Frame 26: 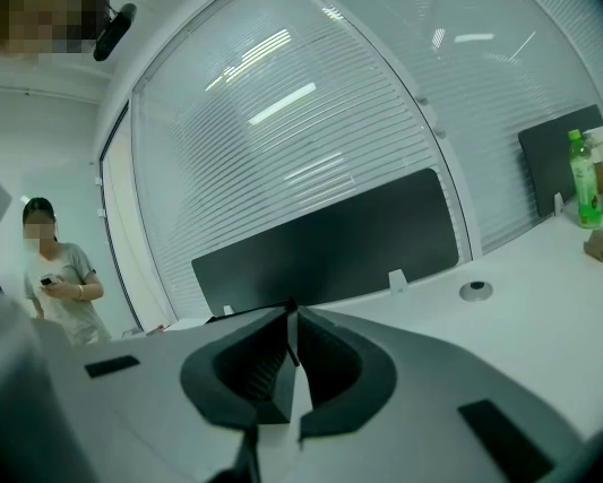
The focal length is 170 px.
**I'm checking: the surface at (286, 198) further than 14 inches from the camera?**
Yes

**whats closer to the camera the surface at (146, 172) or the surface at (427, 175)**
The surface at (427, 175)

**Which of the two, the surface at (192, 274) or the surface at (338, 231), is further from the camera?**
The surface at (192, 274)

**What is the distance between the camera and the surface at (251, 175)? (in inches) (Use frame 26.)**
18.8 inches

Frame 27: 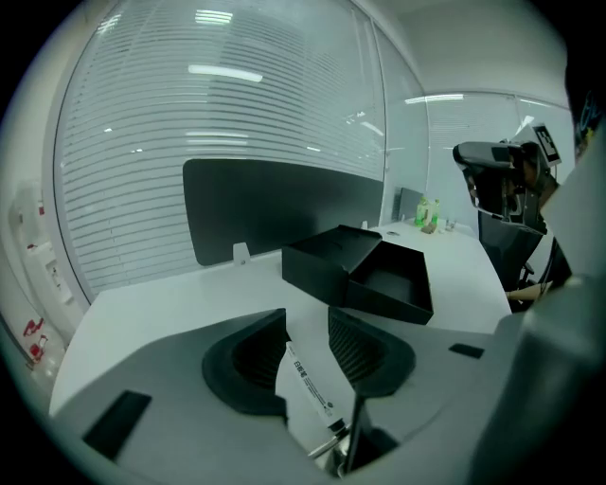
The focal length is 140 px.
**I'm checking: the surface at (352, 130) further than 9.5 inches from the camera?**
Yes

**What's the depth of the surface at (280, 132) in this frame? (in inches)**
13.2 inches

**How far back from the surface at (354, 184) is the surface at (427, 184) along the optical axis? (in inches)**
32.7 inches

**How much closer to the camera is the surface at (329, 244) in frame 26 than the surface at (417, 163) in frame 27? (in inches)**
24.2 inches

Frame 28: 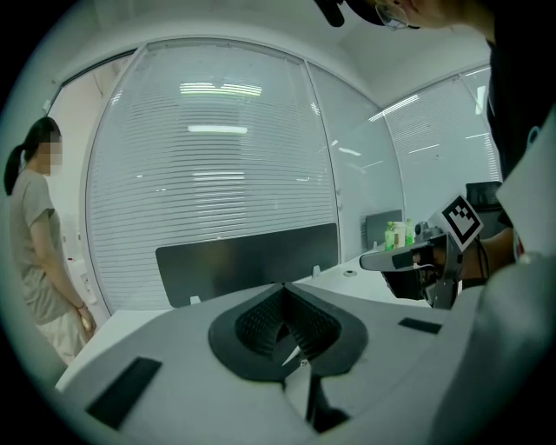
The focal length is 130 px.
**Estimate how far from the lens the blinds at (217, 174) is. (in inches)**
18.3 inches

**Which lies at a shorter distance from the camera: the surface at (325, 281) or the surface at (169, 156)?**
The surface at (169, 156)

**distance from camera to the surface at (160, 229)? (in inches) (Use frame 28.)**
14.7 inches

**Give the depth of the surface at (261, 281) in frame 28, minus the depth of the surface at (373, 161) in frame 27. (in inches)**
-4.6 inches

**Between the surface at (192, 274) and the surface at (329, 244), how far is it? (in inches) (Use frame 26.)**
22.8 inches

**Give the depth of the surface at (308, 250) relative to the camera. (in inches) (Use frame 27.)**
10.7 inches

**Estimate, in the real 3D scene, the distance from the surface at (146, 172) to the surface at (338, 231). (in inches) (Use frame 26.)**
38.9 inches

